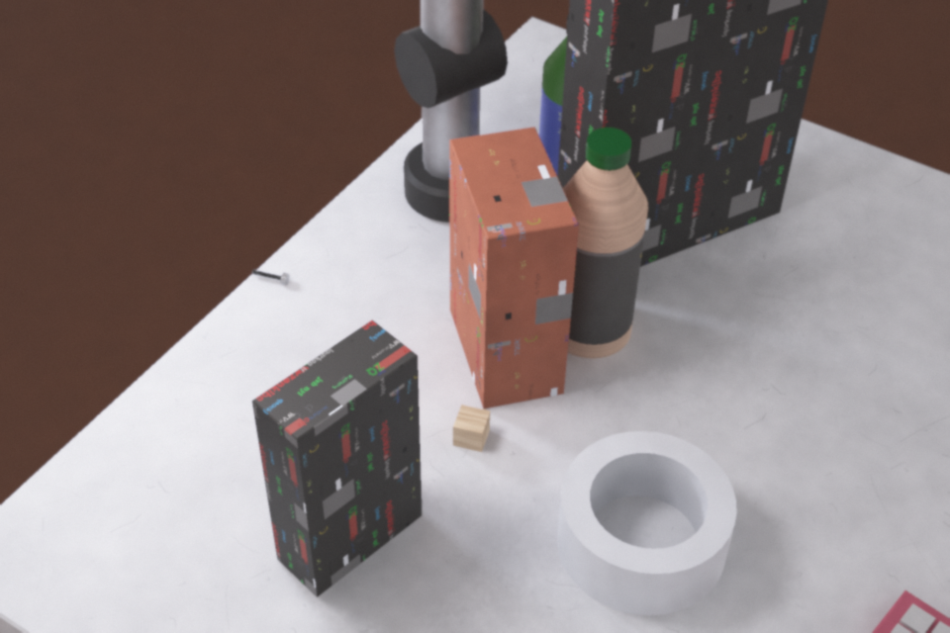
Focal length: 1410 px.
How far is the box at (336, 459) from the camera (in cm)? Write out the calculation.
Actual size ≈ 10.3 cm
Edge pixels: (263, 471), (420, 446)
Size in pixels = √((420 − 263)² + (471 − 446)²) = 159 px
Depth = focal length × actual size / size in pixels = 1410 × 10.3 / 159 = 91.3 cm
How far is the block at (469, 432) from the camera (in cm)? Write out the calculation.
Actual size ≈ 3.0 cm
Edge pixels: (466, 448), (476, 407)
Size in pixels = √((476 − 466)² + (448 − 407)²) = 42 px
Depth = focal length × actual size / size in pixels = 1410 × 3.0 / 42 = 100.7 cm
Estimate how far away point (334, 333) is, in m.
1.068
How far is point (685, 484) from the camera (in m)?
0.935
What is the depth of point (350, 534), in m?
0.894
